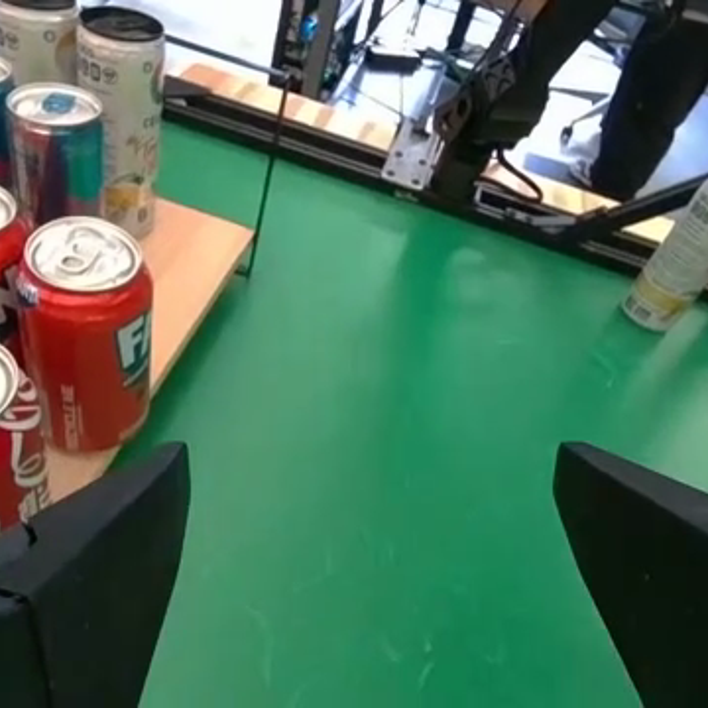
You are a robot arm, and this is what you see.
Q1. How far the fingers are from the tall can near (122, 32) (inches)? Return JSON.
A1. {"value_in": 16.2}

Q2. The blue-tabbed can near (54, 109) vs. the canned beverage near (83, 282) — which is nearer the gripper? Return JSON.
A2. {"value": "canned beverage"}

